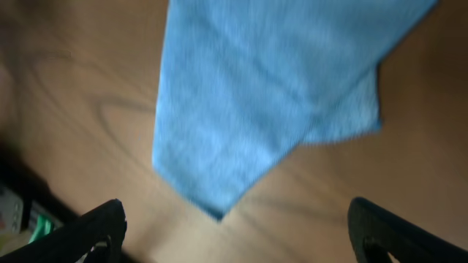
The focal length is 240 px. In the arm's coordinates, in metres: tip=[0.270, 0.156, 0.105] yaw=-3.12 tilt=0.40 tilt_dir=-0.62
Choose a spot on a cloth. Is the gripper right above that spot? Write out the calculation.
Cloth: at (270, 61)
Going straight down, the gripper lands at: (275, 146)
Offset right in the picture ~ -0.005 m
Offset up in the picture ~ 0.070 m
Picture right, in the arm's axes = (cos(yaw), sin(yaw)) = (cos(-3.12), sin(-3.12)) = (-1.000, -0.022)
Picture up, in the arm's axes = (-sin(yaw), cos(yaw)) = (0.022, -1.000)
Move = offset right * picture right + offset up * picture up = -0.005 * (-1.000, -0.022) + 0.070 * (0.022, -1.000) = (0.007, -0.070) m
New position = tip + move = (0.270, 0.156) + (0.007, -0.070) = (0.277, 0.086) m
Length of the move = sqrt(0.007**2 + (-0.070)**2) = 0.070 m
Lined up (within 0.02 m)? 0.070 >= 0.02, so no
